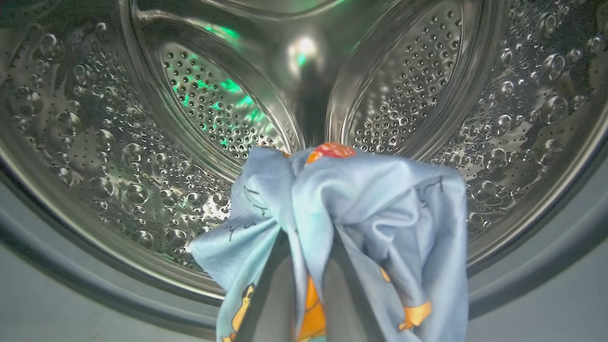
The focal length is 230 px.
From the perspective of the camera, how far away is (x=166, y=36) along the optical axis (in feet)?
0.96

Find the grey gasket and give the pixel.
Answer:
(71,280)

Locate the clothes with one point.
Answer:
(380, 213)
